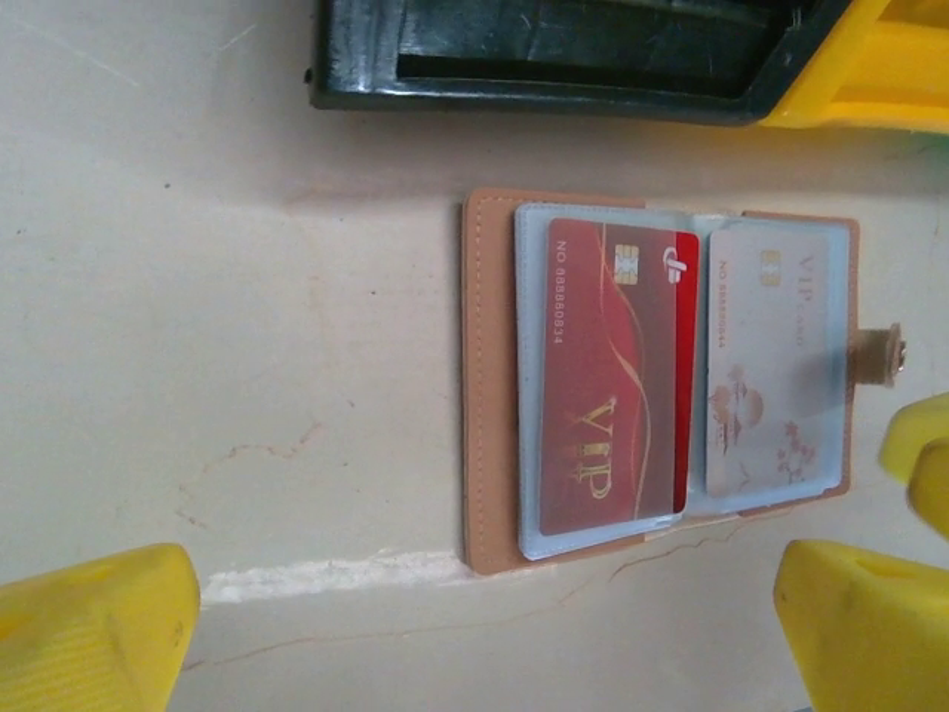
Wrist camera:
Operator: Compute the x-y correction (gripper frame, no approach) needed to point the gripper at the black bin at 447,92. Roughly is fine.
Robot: 1 centimetre to the left / 7 centimetres up
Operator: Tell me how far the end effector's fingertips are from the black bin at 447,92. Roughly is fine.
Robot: 9 centimetres
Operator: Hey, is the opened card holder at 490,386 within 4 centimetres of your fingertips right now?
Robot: no
